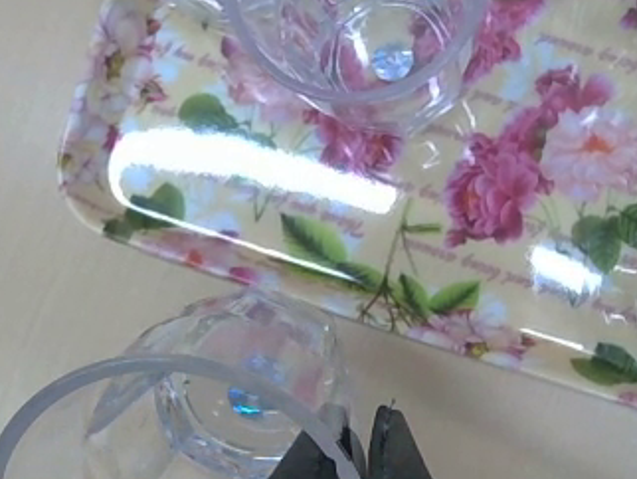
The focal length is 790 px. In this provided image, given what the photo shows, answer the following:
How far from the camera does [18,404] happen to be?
10.86 inches

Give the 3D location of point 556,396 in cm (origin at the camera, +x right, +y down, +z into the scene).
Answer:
(7.6, 5.0, 24.0)

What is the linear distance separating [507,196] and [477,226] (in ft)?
0.043

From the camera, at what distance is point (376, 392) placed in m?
0.251

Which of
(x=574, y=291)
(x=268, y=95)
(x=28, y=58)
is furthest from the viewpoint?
(x=28, y=58)

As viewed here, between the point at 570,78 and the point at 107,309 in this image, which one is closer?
the point at 570,78

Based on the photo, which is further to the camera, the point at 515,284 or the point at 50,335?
the point at 50,335

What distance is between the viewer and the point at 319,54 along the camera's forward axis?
0.263 metres

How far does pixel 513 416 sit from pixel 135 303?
0.433 feet

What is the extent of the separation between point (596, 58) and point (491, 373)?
10.4 centimetres

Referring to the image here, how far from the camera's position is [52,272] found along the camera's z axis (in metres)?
0.279

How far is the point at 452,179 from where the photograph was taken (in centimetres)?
25.1

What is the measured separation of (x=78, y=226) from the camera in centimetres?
27.9

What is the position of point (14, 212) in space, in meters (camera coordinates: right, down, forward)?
(-0.105, -0.008, 0.285)

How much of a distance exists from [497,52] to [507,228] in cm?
5.6

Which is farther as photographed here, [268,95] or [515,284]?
[268,95]

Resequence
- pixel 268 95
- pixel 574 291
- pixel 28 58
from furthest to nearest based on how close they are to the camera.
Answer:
pixel 28 58, pixel 268 95, pixel 574 291

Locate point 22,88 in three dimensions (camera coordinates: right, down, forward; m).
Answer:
(-0.103, -0.052, 0.289)

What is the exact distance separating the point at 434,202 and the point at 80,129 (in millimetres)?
118

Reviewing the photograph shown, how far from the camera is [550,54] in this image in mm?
248

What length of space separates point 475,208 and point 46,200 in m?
0.148

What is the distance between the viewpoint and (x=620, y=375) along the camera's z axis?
23.3 cm

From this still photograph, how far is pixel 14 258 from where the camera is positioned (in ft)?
0.928
